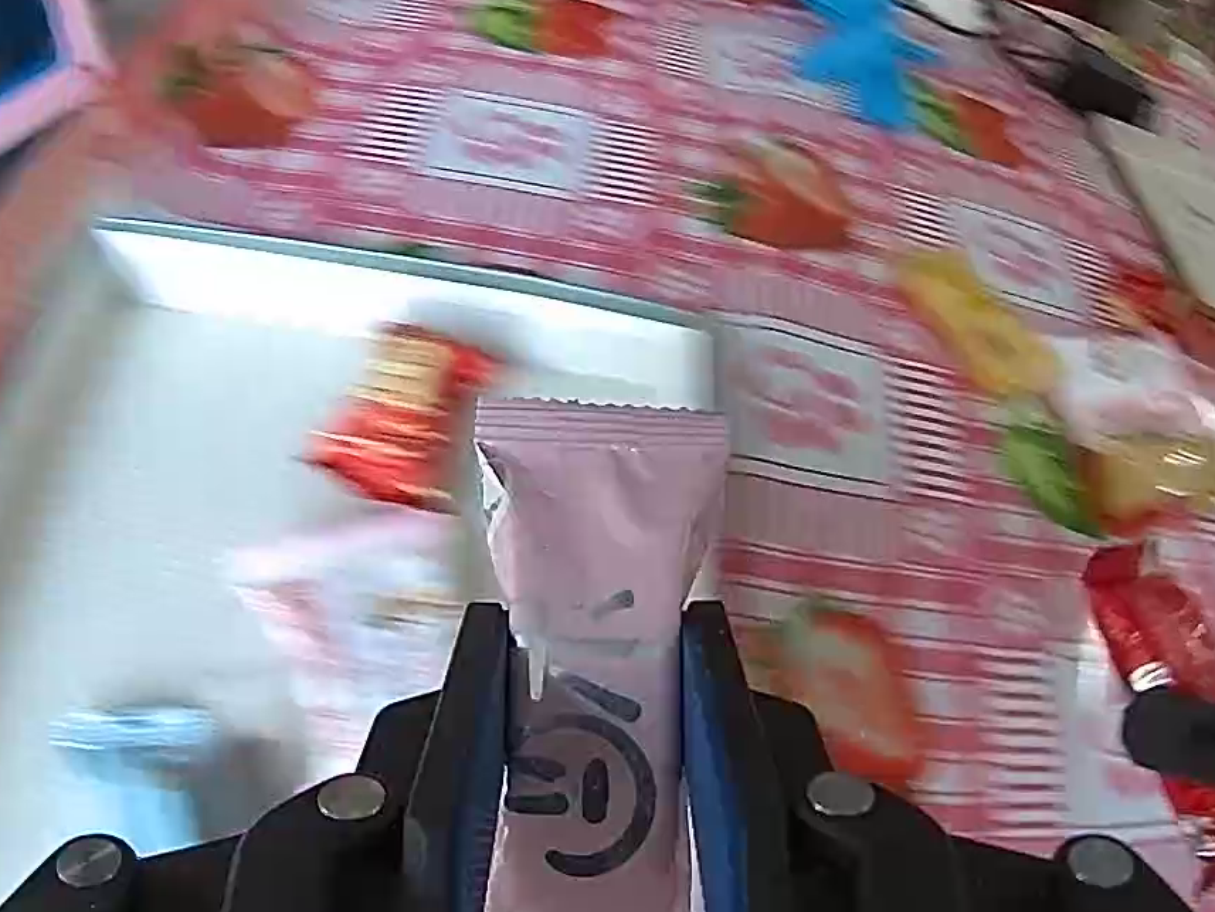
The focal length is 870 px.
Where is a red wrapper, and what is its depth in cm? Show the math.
Location: (386, 438)
Edges: (370, 498), (433, 332)
Span in pixels = √((433 − 370)² + (498 − 332)²) = 178 px
True span ≈ 5.2 cm
Depth = focal length × true span / span in pixels = 870 × 5.2 / 178 = 25.4 cm
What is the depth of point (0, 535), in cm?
21.3
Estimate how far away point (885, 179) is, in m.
0.409
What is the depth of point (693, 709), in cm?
10.1
